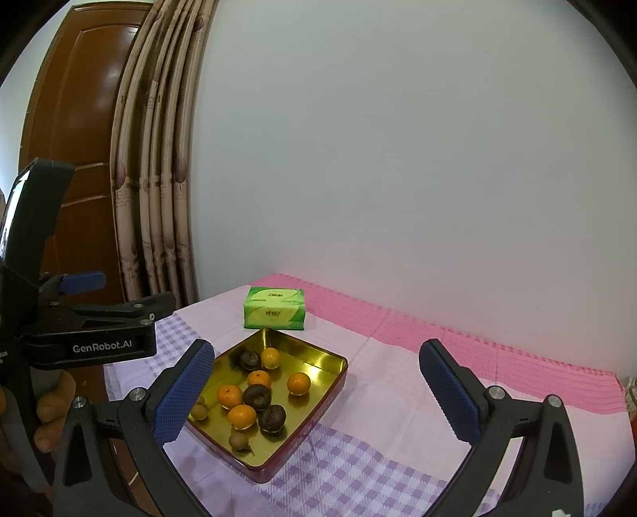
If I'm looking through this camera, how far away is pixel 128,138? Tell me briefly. It's 29.6 inches away.
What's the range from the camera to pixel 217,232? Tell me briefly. I'd estimate 40.9 inches.
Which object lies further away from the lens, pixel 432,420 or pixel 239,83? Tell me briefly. Pixel 239,83.
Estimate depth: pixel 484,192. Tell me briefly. I'd say 17.0 inches.
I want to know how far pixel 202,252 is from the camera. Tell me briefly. 46.1 inches.
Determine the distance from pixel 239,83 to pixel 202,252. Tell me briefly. My estimate is 33.0 inches.
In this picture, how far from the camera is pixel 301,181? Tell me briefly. Depth: 28.0 inches.
